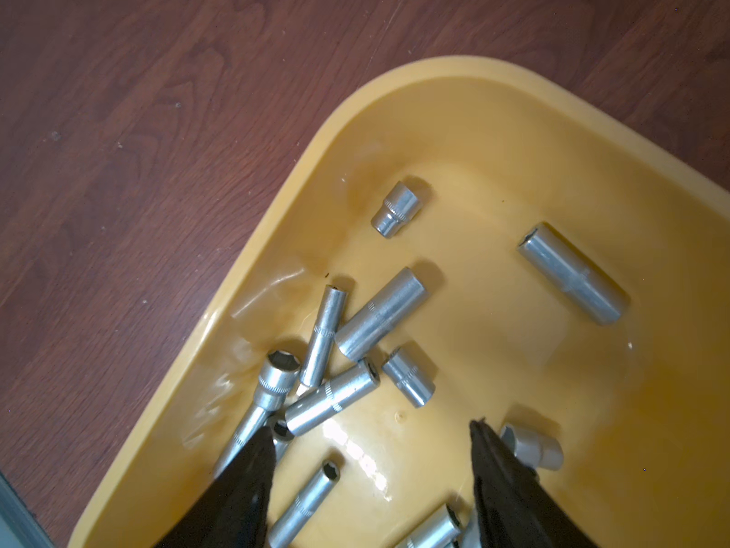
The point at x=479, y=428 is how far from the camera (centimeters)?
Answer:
approximately 9.0 cm
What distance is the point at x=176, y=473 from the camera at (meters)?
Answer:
approximately 0.153 m
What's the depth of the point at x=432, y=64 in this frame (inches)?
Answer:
approximately 3.6 in
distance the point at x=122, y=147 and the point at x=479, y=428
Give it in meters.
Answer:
approximately 0.219 m
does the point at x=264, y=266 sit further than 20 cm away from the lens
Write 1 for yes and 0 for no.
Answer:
0
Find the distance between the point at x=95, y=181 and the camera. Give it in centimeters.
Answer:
approximately 18.0 cm
